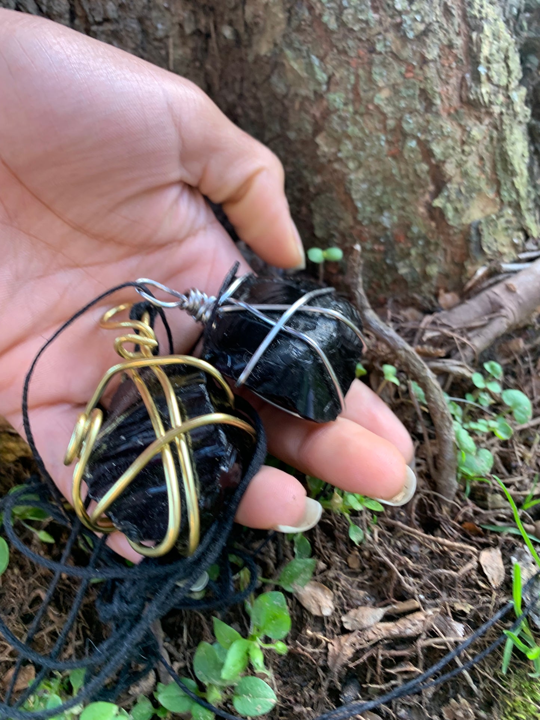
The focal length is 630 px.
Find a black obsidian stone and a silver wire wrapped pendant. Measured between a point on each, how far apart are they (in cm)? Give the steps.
Black obsidian stone: at (150, 483), depth ≈ 14.8 cm
Silver wire wrapped pendant: at (279, 340), depth ≈ 16.1 cm
Offset in the image plane ≈ 4.6 cm
Depth offset = 16.1 - 14.8 = 1.3 cm
Straight-line distance = sqrt(offset in the image plane^2 + depth offset^2) = sqrt(4.6^2 + 1.3^2) = 4.8 cm
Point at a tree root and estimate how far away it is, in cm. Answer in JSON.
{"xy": [414, 373], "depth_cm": 19.2}
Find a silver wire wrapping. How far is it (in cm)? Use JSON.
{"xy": [276, 327], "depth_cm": 16.0}
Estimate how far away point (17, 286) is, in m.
0.188
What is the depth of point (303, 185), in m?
0.224
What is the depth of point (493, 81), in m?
0.204
